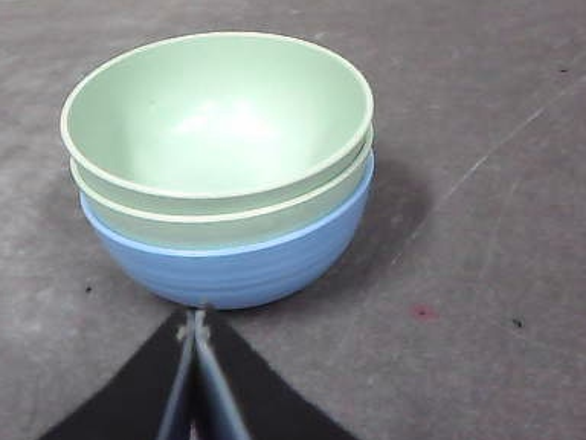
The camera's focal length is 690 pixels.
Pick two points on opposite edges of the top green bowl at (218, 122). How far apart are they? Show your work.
True span ≈ 12.8 cm
Opposite edges: (63, 136), (372, 108)
Apparent span = √((372 − 63)² + (136 − 108)²) = 310 px
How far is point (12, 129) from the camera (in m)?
0.519
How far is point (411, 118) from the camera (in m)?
0.437
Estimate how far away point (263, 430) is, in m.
0.085
